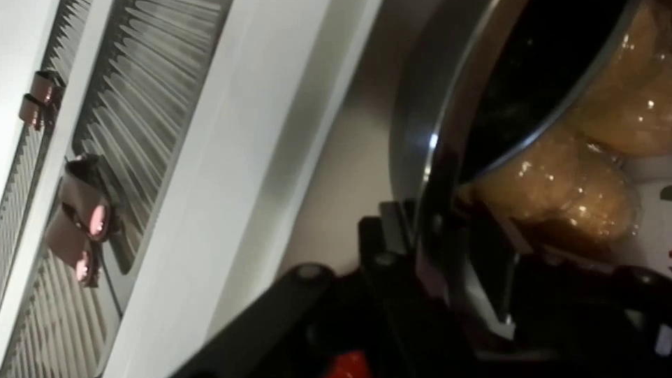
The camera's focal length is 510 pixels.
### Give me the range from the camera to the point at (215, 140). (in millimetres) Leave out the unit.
176

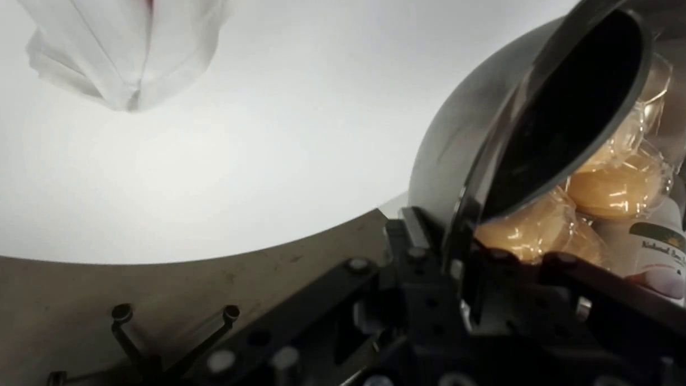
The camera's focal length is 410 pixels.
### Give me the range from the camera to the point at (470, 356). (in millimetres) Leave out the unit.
78

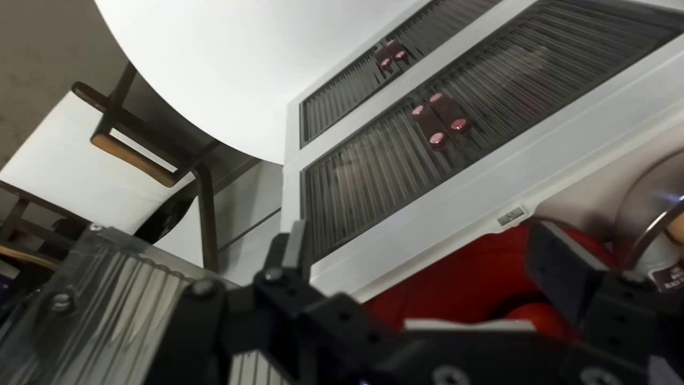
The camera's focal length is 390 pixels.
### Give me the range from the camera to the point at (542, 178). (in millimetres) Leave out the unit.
300

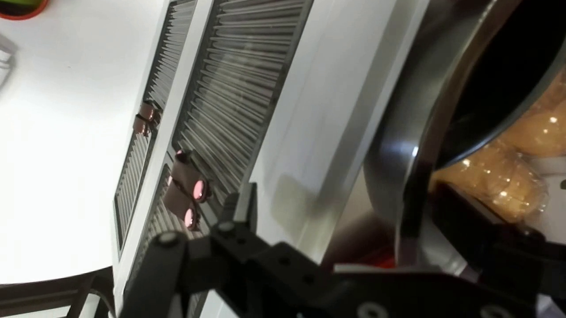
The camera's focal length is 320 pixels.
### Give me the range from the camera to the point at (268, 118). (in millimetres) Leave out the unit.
203

